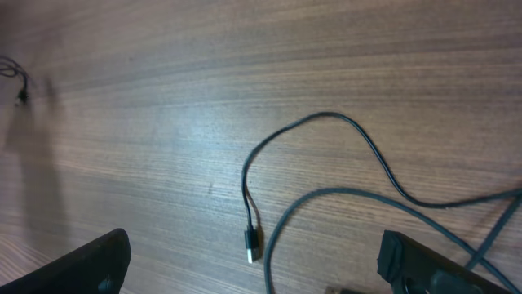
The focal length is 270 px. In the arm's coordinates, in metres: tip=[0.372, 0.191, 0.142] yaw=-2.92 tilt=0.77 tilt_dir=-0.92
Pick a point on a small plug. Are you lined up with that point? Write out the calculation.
Small plug: at (250, 233)
Spot straight below the gripper: (324, 228)
Error right in the picture ~ -0.069 m
Error up in the picture ~ -0.005 m
Picture right, in the arm's axes = (cos(yaw), sin(yaw)) = (cos(-2.92), sin(-2.92)) = (-0.976, -0.220)
Picture up, in the arm's axes = (-sin(yaw), cos(yaw)) = (0.220, -0.976)
Move = error right * picture right + error up * picture up = -0.069 * (-0.976, -0.220) + (-0.005) * (0.220, -0.976) = (0.066, 0.020) m
Goal = tip + move = (0.372, 0.191) + (0.066, 0.020) = (0.438, 0.211) m
Distance to move = sqrt(0.066**2 + 0.020**2) = 0.069 m
Lined up (within 0.02 m)? 0.069 >= 0.02, so no
